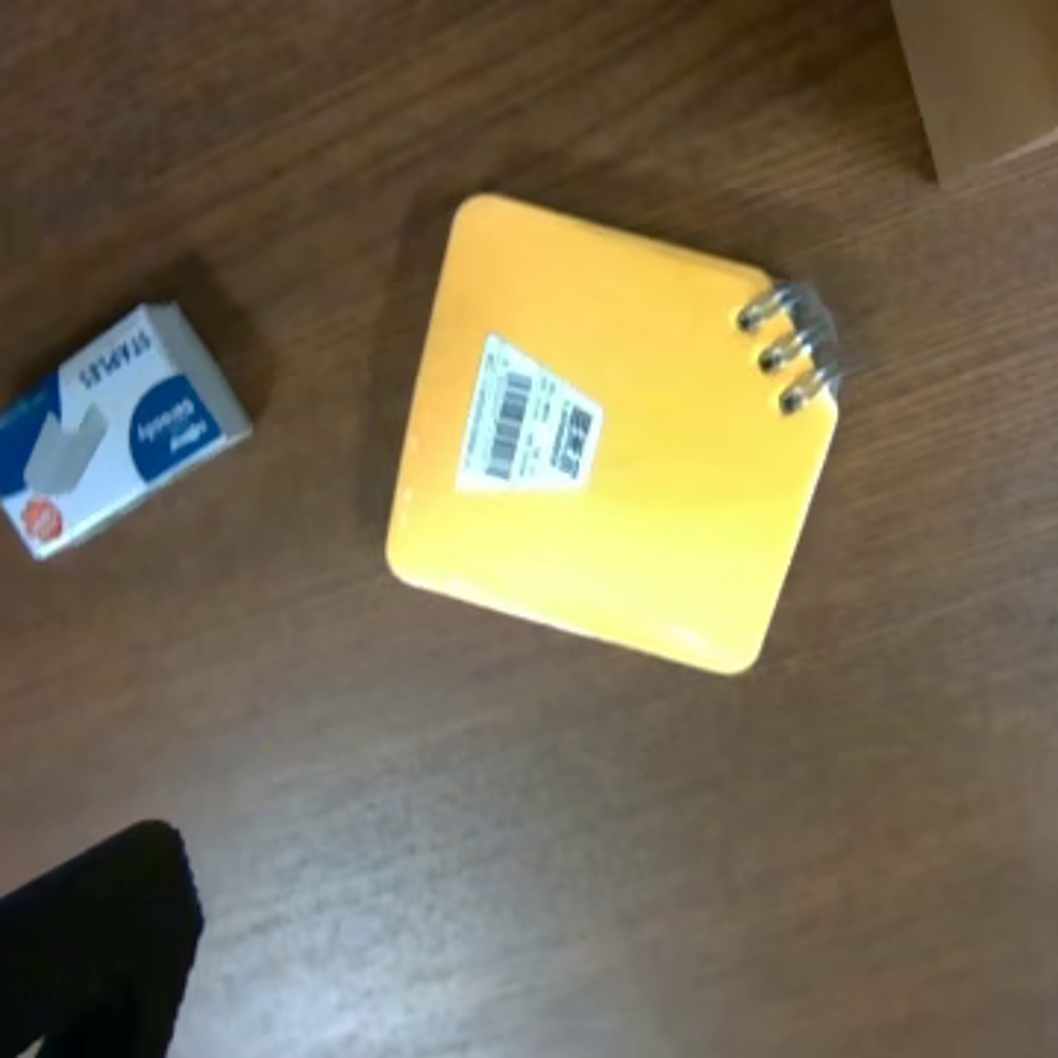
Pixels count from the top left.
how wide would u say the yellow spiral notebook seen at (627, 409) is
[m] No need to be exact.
0.08 m.
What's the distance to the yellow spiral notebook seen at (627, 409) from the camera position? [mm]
183 mm.
